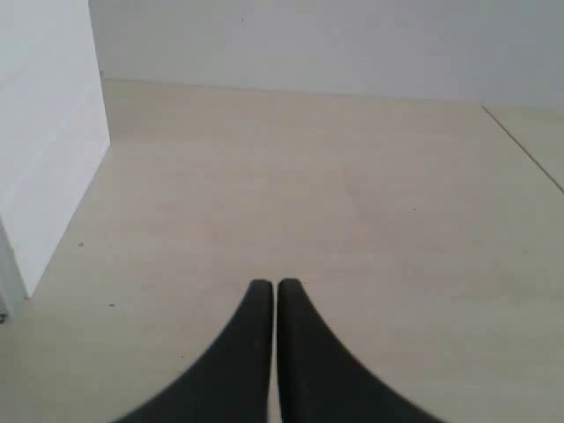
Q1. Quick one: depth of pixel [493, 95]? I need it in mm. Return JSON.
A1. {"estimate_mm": 669}

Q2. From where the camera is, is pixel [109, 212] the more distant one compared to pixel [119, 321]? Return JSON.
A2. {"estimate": true}

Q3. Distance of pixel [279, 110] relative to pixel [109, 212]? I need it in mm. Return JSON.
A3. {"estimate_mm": 289}

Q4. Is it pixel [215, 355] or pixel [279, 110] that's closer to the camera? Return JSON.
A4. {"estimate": "pixel [215, 355]"}

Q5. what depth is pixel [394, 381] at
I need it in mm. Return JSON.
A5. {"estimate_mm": 271}

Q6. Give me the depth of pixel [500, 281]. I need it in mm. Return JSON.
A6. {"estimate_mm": 353}

